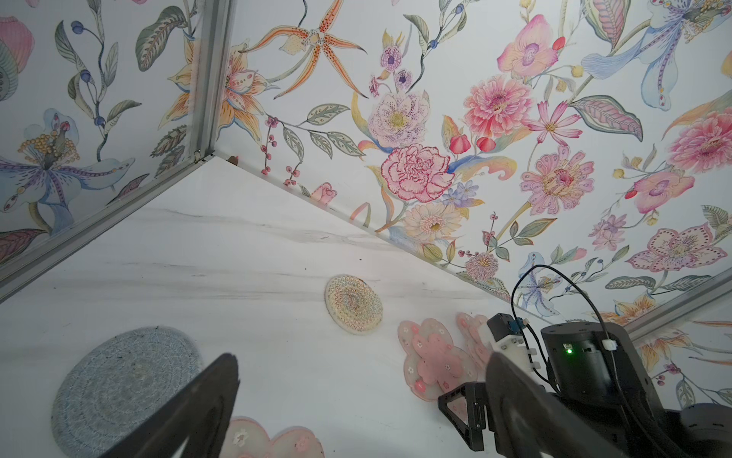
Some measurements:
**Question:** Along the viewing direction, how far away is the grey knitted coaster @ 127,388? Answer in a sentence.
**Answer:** The z-distance from the camera to the grey knitted coaster @ 127,388 is 23.9 centimeters.

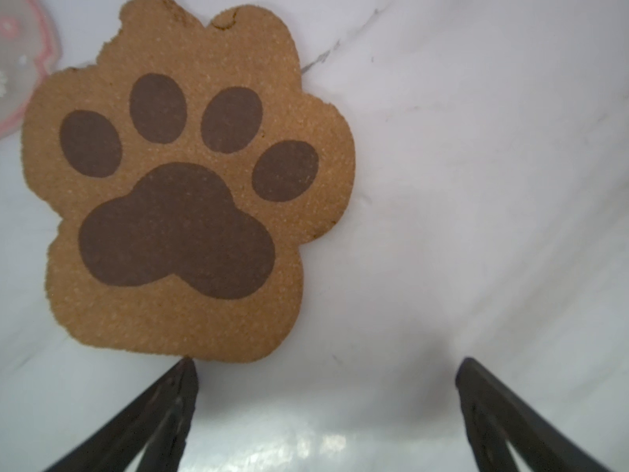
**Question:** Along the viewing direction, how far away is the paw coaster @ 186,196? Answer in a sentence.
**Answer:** The z-distance from the camera to the paw coaster @ 186,196 is 9.6 centimeters.

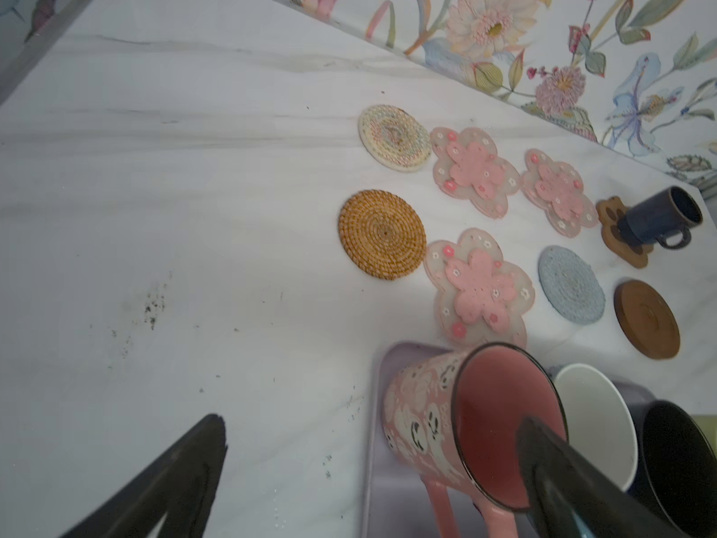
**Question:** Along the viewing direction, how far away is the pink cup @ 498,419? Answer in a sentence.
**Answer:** The z-distance from the camera to the pink cup @ 498,419 is 23.8 centimeters.

